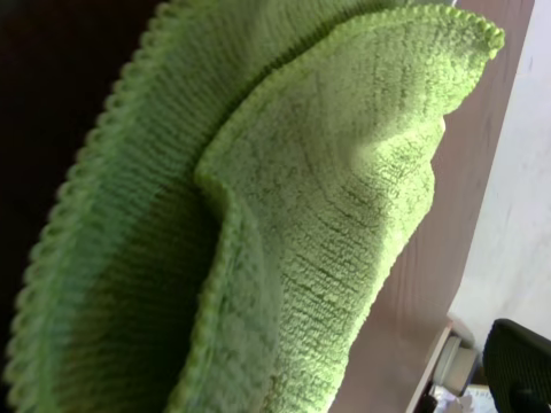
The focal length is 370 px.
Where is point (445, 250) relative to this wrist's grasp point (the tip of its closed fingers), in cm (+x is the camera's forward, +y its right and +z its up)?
(42.2, 23.9, -2.9)

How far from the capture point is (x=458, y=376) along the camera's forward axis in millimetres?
1162

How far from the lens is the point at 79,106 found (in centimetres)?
7.3

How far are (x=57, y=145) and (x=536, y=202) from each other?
74.1 centimetres

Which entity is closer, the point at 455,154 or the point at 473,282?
the point at 455,154

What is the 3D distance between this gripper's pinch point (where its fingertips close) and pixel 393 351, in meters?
0.44

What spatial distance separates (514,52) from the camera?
1.274 feet

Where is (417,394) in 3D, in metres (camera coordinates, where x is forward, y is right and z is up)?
(1.103, 0.433, -0.573)

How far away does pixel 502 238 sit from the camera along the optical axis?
74.1cm

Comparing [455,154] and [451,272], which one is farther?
[451,272]

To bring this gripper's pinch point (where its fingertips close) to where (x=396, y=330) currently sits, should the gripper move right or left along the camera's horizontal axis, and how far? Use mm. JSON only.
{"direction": "right", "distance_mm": 139}

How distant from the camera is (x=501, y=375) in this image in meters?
0.08

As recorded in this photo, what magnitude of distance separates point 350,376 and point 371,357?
51mm

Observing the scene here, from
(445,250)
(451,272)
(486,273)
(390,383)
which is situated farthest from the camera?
(486,273)

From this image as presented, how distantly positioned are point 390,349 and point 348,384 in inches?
5.46

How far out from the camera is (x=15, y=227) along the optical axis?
72 millimetres

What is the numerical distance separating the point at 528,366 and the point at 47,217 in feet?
0.33

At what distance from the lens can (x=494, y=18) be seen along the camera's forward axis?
275mm

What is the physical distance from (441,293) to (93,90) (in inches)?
28.12

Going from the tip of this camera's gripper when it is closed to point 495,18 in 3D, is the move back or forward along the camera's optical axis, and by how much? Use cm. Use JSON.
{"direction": "forward", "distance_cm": 18.3}

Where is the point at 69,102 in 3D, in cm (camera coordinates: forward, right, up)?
(7.1, -3.8, 1.9)

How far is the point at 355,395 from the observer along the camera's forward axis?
38.6cm

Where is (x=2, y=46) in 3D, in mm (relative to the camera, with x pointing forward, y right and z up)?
(61, -43, 25)

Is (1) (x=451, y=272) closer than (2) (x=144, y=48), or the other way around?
(2) (x=144, y=48)

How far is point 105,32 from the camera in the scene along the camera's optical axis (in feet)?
0.23

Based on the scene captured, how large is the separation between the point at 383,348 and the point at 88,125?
418mm

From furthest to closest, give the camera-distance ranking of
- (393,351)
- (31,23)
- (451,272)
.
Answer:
1. (451,272)
2. (393,351)
3. (31,23)
